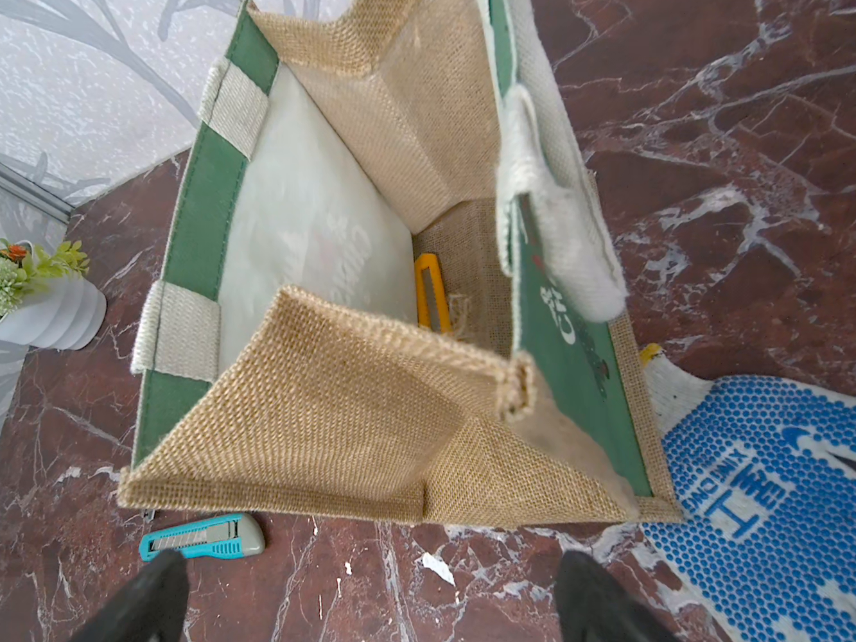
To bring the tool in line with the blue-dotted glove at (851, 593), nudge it right.
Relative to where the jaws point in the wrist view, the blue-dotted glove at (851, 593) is 0.120 meters down.
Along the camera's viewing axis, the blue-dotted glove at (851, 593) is 0.214 meters out.
